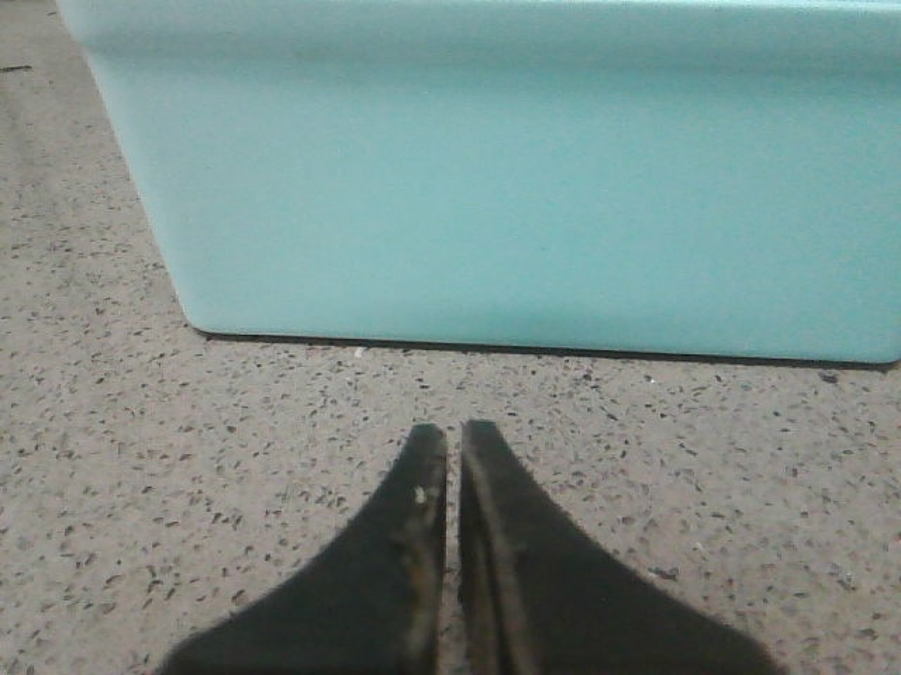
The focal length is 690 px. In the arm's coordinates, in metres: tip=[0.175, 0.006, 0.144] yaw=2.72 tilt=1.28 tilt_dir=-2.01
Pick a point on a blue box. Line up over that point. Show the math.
Blue box: pixel (520, 176)
Where the gripper would land: (433, 633)
Error right in the picture ≈ 0.015 m
Error up in the picture ≈ 0.084 m
Picture right, in the arm's axes = (cos(yaw), sin(yaw)) = (cos(2.72), sin(2.72)) = (-0.912, 0.409)
Picture up, in the arm's axes = (-sin(yaw), cos(yaw)) = (-0.409, -0.912)
Move = error right × picture right + error up × picture up = 0.015 × (-0.912, 0.409) + 0.084 × (-0.409, -0.912) = (-0.048, -0.070) m
New position = tip + move = (0.175, 0.006) + (-0.048, -0.070) = (0.127, -0.064) m
Distance to move = √((-0.048)² + (-0.070)²) = 0.085 m
Lined up already (within 0.02 m)? 0.085 ≥ 0.02, so no
